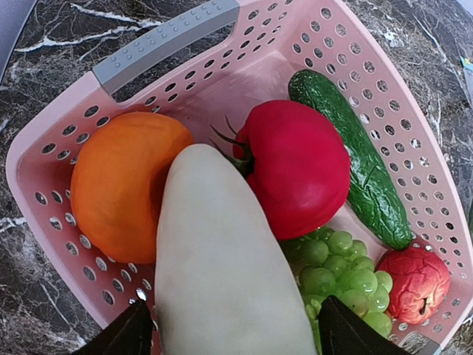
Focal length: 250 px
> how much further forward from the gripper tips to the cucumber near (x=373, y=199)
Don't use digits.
Eighty-one millimetres.
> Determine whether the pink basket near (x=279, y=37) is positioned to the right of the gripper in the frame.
Yes.
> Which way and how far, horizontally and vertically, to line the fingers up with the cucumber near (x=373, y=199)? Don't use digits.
One hundred one millimetres to the right / seven millimetres up.
